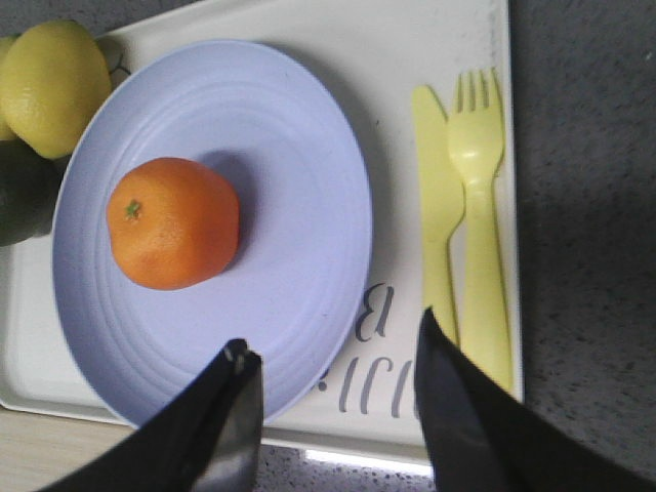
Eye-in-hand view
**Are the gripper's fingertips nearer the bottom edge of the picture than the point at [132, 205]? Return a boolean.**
True

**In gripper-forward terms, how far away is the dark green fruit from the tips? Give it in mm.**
222 mm

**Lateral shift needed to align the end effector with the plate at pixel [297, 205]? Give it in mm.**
Left by 20 mm

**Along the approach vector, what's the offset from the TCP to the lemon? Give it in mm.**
222 mm

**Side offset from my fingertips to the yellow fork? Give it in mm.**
Right by 71 mm

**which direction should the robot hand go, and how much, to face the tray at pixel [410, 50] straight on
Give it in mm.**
Right by 41 mm, then up by 67 mm

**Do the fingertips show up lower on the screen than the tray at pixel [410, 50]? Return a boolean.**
True

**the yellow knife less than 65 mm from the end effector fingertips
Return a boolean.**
False

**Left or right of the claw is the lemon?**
Left

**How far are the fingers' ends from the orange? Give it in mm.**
156 mm

